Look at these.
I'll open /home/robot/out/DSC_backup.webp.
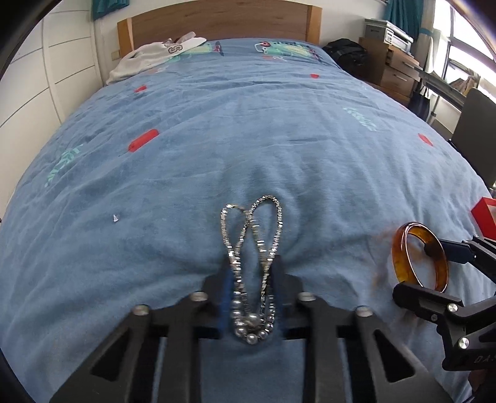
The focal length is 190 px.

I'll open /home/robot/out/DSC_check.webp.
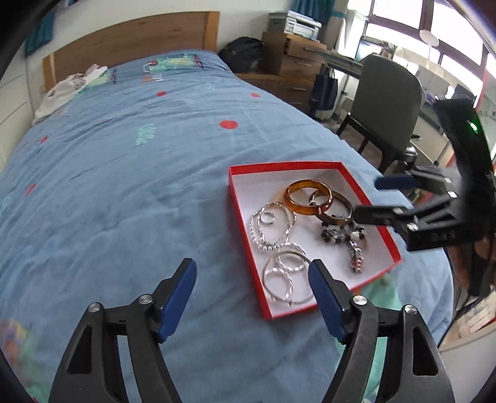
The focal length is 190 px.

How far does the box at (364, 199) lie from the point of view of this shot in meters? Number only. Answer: 0.271
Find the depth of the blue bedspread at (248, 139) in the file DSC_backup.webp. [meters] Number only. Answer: 0.195
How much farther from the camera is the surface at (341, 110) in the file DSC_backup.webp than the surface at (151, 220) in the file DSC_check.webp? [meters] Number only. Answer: 0.055
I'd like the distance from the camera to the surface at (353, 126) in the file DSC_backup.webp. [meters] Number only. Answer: 0.240
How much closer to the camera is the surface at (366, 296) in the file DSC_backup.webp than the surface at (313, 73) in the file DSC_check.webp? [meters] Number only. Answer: 1.289
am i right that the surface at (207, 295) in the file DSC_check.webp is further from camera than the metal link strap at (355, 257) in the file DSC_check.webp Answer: No
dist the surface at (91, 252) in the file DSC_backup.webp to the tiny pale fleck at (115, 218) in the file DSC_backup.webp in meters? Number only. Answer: 0.037
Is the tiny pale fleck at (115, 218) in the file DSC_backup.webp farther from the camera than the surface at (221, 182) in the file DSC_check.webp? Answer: No
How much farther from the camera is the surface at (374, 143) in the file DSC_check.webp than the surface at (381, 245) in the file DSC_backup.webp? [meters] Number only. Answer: 0.705
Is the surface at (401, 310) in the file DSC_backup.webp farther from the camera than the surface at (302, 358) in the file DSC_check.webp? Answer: No
